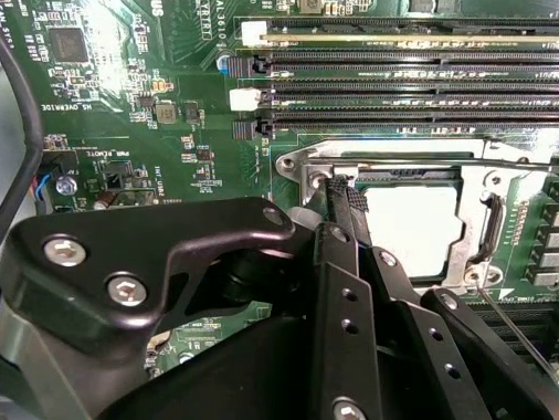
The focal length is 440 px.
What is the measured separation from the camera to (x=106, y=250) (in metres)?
0.080

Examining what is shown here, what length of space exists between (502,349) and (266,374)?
6.4 cm

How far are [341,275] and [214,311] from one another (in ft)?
0.119

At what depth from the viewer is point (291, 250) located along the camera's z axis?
114 mm

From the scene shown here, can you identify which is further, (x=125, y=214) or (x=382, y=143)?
(x=382, y=143)

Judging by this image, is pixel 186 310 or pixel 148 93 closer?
pixel 186 310

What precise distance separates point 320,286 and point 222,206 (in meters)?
0.032

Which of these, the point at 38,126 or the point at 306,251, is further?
the point at 38,126

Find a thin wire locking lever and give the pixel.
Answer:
[519,333]

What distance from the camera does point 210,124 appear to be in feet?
0.545

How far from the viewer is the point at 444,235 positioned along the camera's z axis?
0.178 meters

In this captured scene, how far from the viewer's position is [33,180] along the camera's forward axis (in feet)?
0.515

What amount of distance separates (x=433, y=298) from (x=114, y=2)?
0.137 metres

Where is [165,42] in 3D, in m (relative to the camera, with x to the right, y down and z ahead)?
(-0.039, -0.057, 0.153)

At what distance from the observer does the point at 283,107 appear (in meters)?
0.160

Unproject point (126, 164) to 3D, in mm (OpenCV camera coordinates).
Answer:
(-59, -18, 173)

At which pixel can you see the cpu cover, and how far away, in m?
[394, 168], 0.169 m

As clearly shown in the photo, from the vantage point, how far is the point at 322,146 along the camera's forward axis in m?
0.167

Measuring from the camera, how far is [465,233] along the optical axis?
177 millimetres
